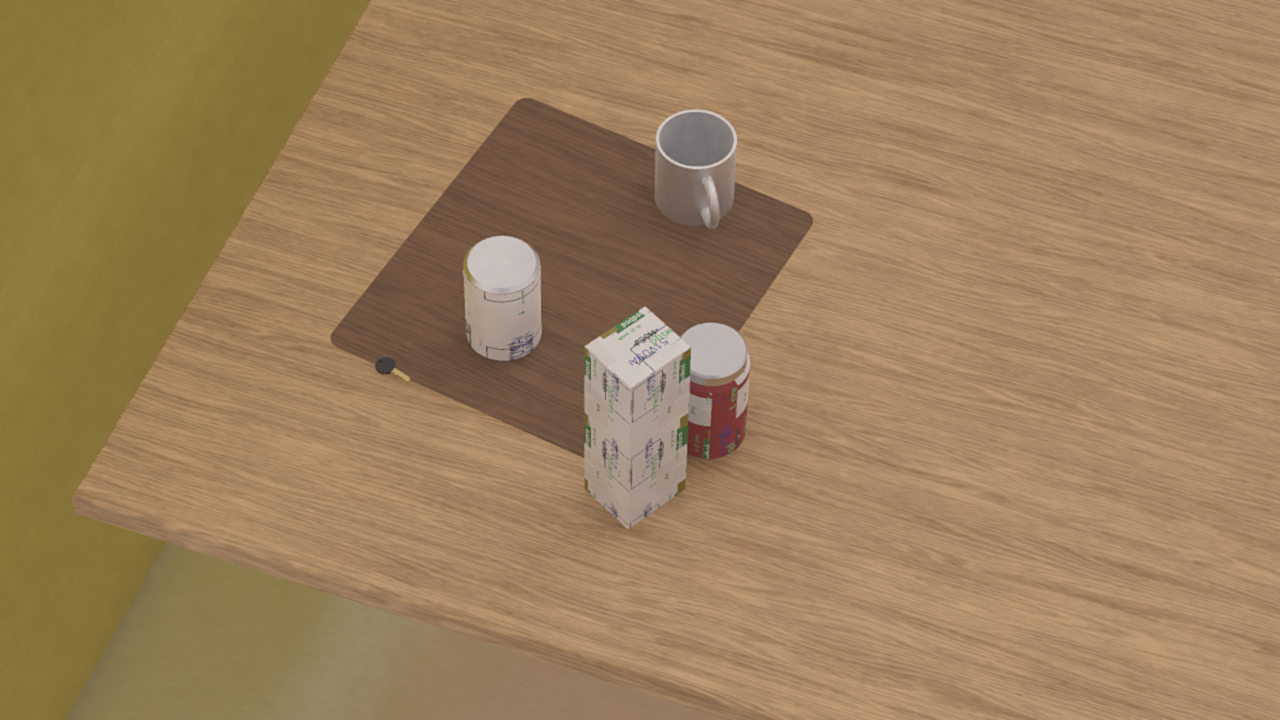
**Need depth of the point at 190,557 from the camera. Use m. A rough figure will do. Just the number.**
3.7

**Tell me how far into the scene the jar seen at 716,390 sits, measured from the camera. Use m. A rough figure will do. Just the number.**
2.9

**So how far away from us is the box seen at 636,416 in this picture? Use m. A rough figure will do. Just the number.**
2.8

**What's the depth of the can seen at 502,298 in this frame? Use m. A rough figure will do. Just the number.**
2.9

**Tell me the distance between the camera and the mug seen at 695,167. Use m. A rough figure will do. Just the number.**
3.1

